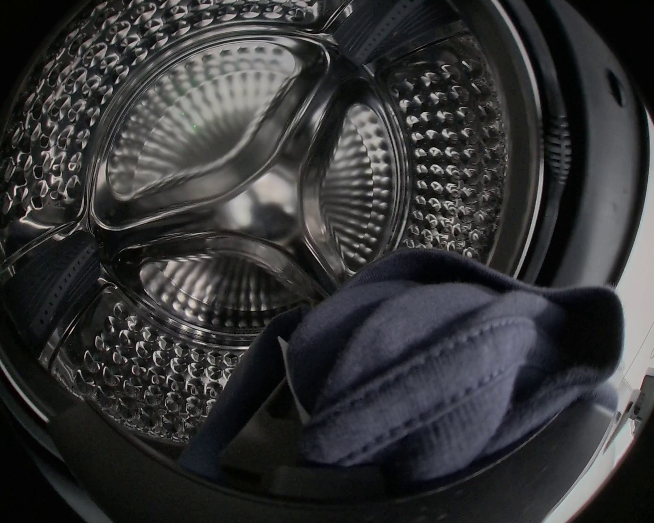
Is the point at 318,216 nearer than 0.1 meters to the camera or not? Answer yes or no. no
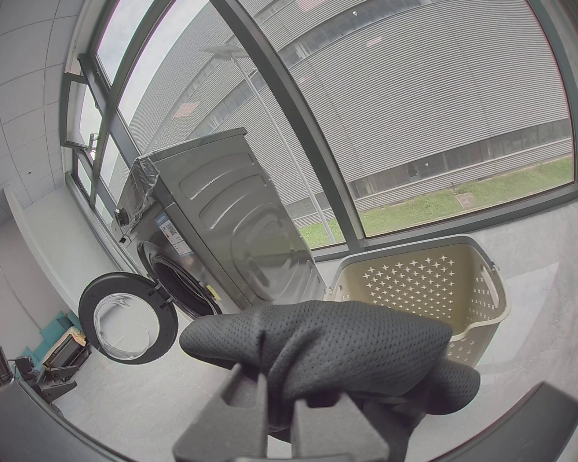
Is the point at 318,120 nearer than 0.47 meters to the camera or not? Answer yes or no. no
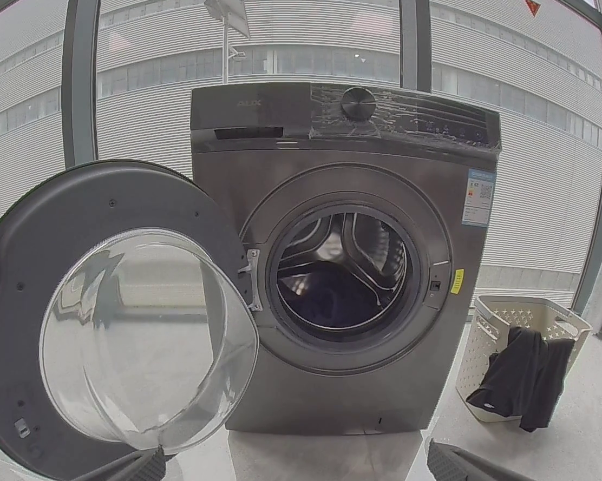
Is the point at 181,307 nearer than 0.62 meters to the camera or not? Answer yes or no. yes
